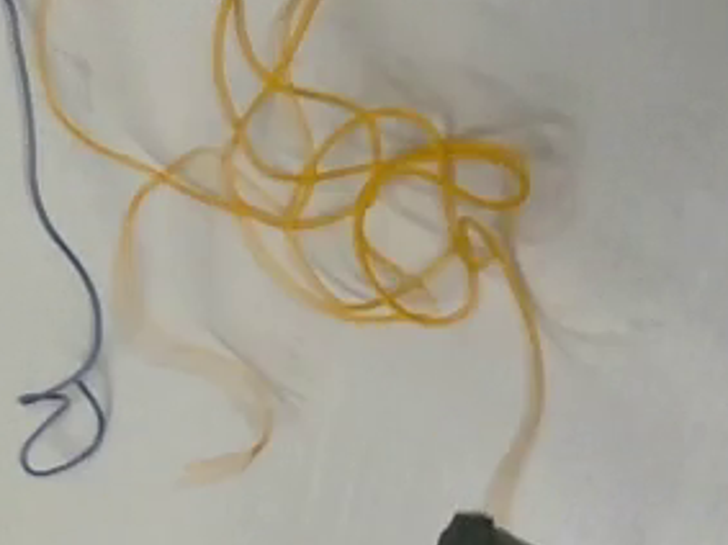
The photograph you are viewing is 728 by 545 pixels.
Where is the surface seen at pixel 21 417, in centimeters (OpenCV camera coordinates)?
(-12.1, 5.1, 37.8)

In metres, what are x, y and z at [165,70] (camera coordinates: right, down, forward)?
(-0.052, -0.052, 0.290)

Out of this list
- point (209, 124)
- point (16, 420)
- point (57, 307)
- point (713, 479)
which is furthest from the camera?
point (16, 420)

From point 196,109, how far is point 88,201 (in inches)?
2.08

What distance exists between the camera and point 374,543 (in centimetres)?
30.9

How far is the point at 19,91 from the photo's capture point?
1.054 feet

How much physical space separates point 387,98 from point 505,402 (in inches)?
2.98

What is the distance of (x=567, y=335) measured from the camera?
258 mm

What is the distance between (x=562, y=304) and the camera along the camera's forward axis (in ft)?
0.839

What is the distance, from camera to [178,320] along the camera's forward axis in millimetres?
319

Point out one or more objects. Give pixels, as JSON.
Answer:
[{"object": "dark blue wire", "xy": [96, 320]}]

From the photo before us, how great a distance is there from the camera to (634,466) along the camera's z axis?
261 millimetres

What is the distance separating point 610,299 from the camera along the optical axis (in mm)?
250

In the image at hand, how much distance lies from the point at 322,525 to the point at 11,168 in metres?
0.144

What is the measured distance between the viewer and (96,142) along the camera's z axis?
0.312 m

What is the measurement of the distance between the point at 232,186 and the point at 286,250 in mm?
22

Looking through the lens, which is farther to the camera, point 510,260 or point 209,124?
point 209,124

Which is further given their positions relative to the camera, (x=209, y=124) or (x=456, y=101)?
(x=209, y=124)
